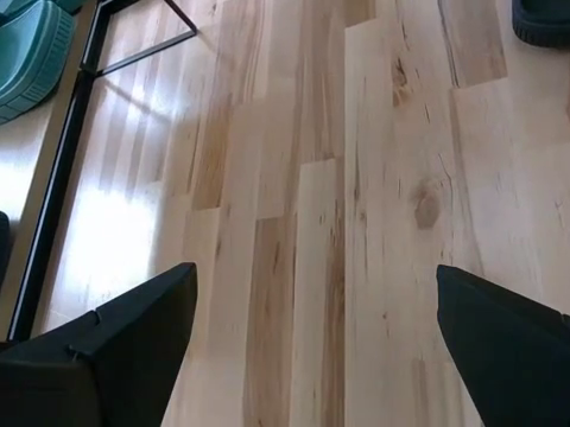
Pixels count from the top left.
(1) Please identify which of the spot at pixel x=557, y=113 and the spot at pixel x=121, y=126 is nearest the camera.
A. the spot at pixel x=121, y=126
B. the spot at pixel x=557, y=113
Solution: B.
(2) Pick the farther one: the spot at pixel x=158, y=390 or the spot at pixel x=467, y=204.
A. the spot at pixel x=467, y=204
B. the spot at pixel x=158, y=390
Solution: A.
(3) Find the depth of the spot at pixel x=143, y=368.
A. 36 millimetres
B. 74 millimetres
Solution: B.
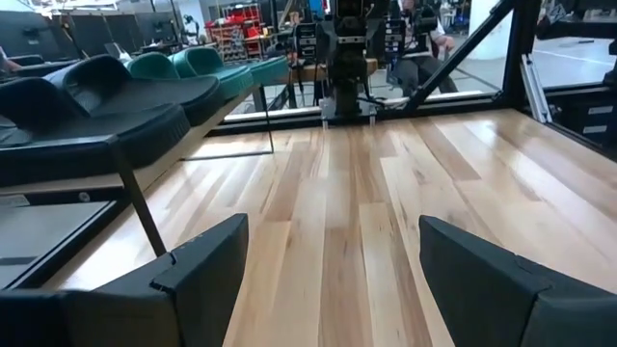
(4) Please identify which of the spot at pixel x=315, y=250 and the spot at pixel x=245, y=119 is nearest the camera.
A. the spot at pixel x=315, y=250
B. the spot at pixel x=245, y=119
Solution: A.
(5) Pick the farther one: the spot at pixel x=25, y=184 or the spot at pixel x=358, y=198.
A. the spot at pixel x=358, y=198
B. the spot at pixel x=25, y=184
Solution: A.
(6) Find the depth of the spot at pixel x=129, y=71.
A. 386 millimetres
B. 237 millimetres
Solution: A.
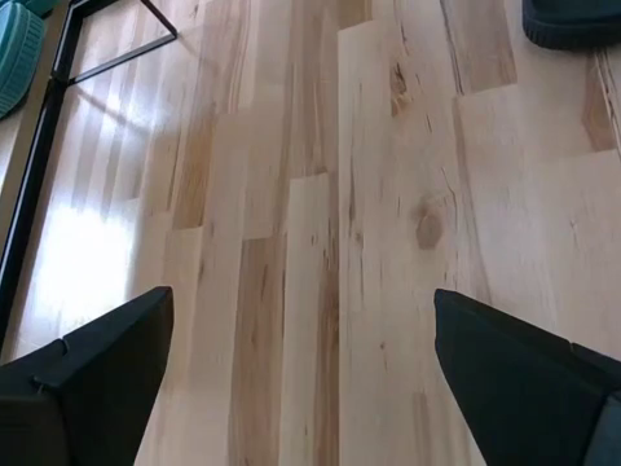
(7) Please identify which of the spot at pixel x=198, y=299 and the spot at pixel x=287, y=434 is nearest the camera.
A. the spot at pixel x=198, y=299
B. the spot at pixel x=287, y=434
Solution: B.
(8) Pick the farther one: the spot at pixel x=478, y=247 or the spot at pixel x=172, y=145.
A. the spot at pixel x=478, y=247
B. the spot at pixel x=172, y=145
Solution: B.
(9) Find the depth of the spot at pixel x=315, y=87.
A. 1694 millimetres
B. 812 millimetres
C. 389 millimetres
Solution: C.
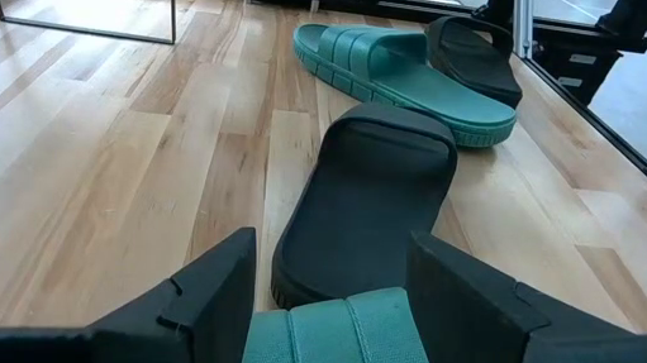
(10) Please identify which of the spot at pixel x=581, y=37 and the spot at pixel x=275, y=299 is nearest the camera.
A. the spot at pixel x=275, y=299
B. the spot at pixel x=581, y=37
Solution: A.
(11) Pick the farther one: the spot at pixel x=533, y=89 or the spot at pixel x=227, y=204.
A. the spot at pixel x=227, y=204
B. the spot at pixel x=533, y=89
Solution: B.
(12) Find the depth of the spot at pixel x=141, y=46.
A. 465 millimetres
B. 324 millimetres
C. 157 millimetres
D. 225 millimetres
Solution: A.
